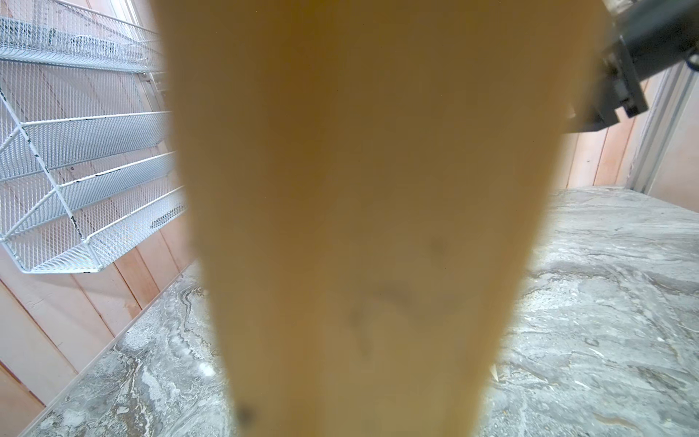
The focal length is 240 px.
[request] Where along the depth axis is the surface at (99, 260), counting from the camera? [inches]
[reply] 13.2 inches
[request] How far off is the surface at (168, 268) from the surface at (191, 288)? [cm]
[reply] 17.1 centimetres
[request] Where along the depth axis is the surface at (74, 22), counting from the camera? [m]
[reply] 0.348 metres
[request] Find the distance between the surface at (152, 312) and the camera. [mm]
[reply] 455 millimetres
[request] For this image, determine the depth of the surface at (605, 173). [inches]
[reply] 25.8 inches
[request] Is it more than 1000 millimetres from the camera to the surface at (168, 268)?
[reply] no
